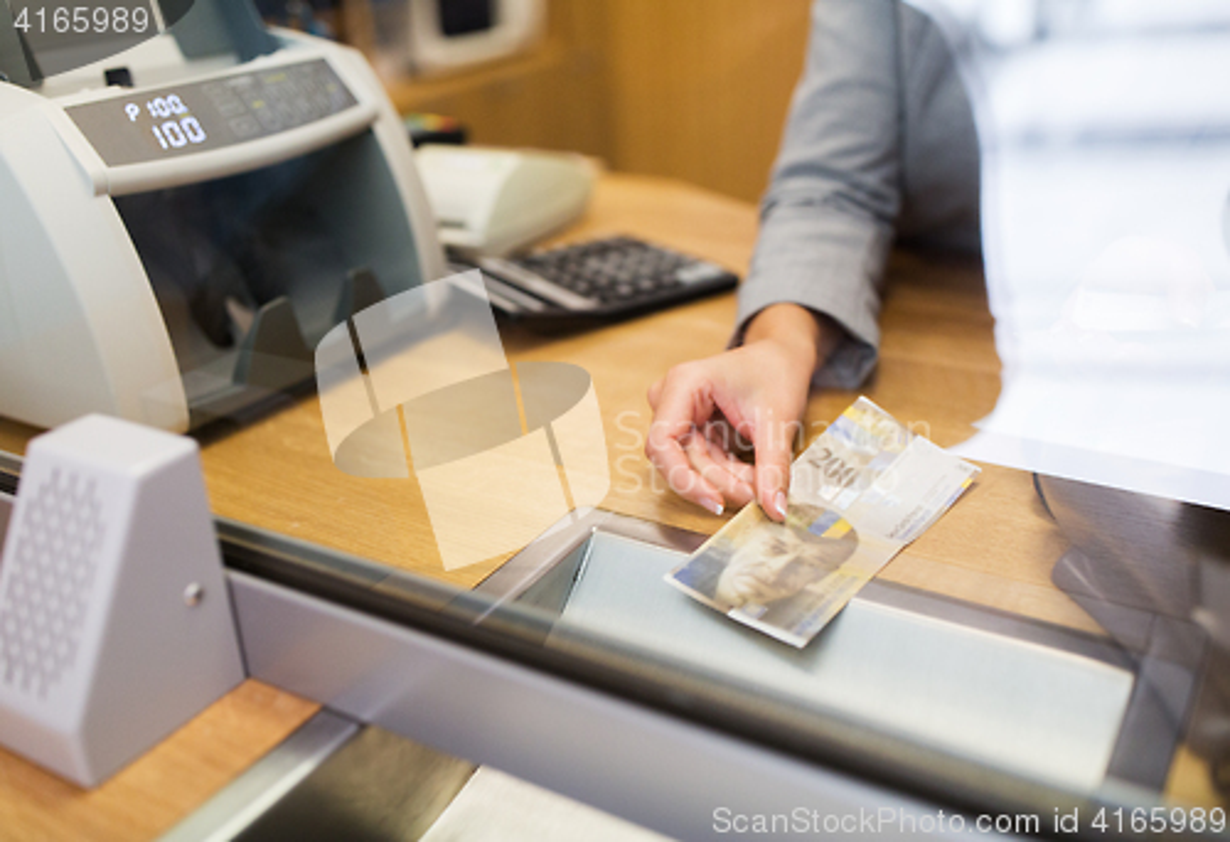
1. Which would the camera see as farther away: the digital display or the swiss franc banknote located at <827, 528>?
the digital display
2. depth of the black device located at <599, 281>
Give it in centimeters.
approx. 105.5 centimetres
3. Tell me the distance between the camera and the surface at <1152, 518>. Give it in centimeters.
approx. 66.7 centimetres
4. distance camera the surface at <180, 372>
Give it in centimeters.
approx. 85.2 centimetres
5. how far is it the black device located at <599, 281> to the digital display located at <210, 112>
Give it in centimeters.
approx. 31.3 centimetres
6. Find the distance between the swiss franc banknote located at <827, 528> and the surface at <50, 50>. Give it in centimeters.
approx. 55.1 centimetres
